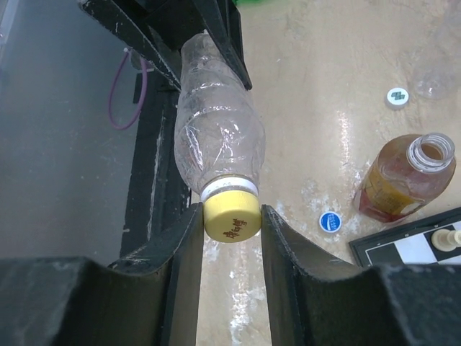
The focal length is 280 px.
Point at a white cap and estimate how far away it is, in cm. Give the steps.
Position in the image: (397, 97)
Edge pixels: (385, 98), (408, 98)
Span in the image = 408 - 385 = 23 px
Physical span ≈ 3.2 cm
Distance from the camera = focal length · physical span / span in the image = 280 · 3.2 / 23 = 39.0 cm
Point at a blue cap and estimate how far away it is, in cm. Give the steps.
Position in the image: (330, 223)
Edge pixels: (319, 222), (341, 222)
Span in the image = 341 - 319 = 22 px
Physical span ≈ 2.8 cm
Distance from the camera = focal length · physical span / span in the image = 280 · 2.8 / 22 = 35.6 cm
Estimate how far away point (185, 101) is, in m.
0.185
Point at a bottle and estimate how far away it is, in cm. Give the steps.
Position in the image: (220, 136)
Edge pixels: (174, 135), (264, 140)
Span in the image = √((264 - 174)² + (140 - 135)²) = 90 px
Physical span ≈ 5.5 cm
Distance from the camera = focal length · physical span / span in the image = 280 · 5.5 / 90 = 17.1 cm
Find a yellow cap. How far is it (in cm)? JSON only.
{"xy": [231, 212], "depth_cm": 13.3}
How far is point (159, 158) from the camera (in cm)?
48.2
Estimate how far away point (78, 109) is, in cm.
55.8
